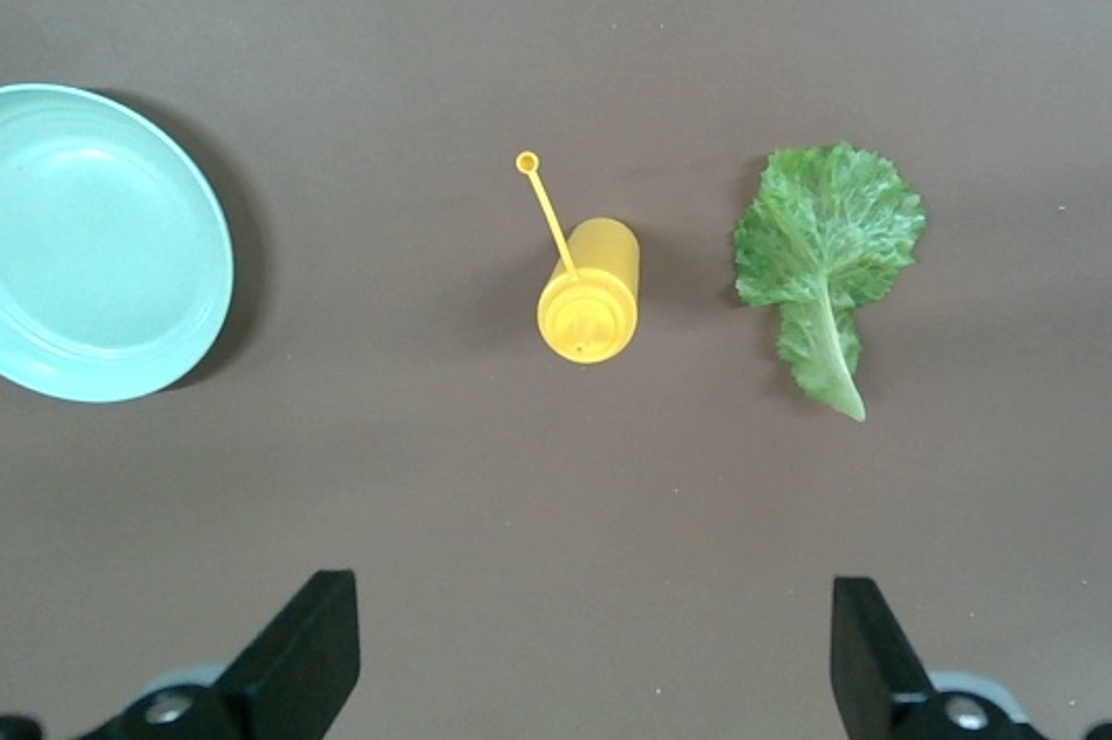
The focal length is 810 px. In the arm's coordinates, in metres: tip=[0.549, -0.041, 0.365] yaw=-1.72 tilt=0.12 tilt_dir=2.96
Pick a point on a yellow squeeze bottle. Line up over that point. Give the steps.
Yellow squeeze bottle: at (588, 302)
Where the gripper would land: (628, 316)
Gap right in the image ≈ -0.018 m
Gap up in the image ≈ 0.008 m
Image right, in the arm's axes = (cos(yaw), sin(yaw)) = (cos(-1.72), sin(-1.72)) = (-0.149, -0.989)
Image up, in the arm's axes = (-sin(yaw), cos(yaw)) = (0.989, -0.149)
Move = gap right * image right + gap up * image up = -0.018 * (-0.149, -0.989) + 0.008 * (0.989, -0.149) = (0.011, 0.017) m
New position = tip + move = (0.549, -0.041) + (0.011, 0.017) = (0.560, -0.024) m
Distance to move = sqrt(0.011^2 + 0.017^2) = 0.02025 m
Lined up to begin with (within 0.02 m)? 0.02025 >= 0.02, so no
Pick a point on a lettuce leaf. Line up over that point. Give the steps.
Lettuce leaf: at (828, 233)
Where the gripper would land: (628, 316)
Gap right in the image ≈ 0.120 m
Gap up in the image ≈ 0.017 m
Image right, in the arm's axes = (cos(yaw), sin(yaw)) = (cos(-1.72), sin(-1.72)) = (-0.149, -0.989)
Image up, in the arm's axes = (-sin(yaw), cos(yaw)) = (0.989, -0.149)
Move = gap right * image right + gap up * image up = 0.120 * (-0.149, -0.989) + 0.017 * (0.989, -0.149) = (-0.001, -0.121) m
New position = tip + move = (0.549, -0.041) + (-0.001, -0.121) = (0.548, -0.162) m
Distance to move = sqrt((-0.001)^2 + (-0.121)^2) = 0.121 m
Lined up to begin with (within 0.02 m)? 0.121 >= 0.02, so no
